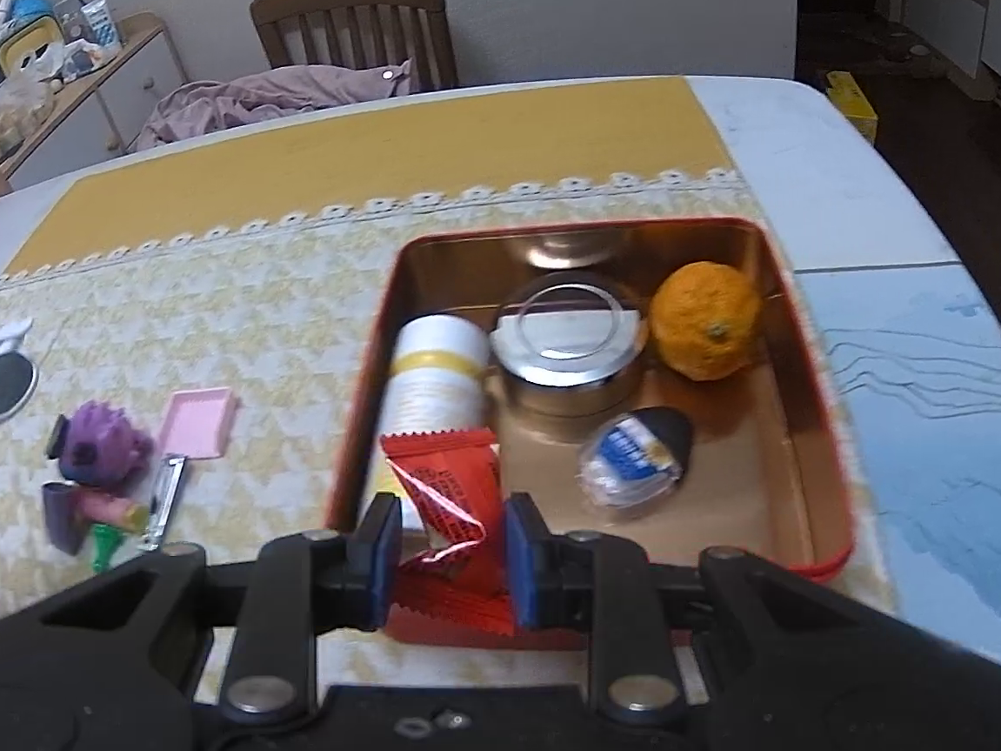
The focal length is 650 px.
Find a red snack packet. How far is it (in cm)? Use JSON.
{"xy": [457, 581], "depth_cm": 13.1}
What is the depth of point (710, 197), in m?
0.402
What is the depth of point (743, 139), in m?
0.449
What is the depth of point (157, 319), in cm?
43.2
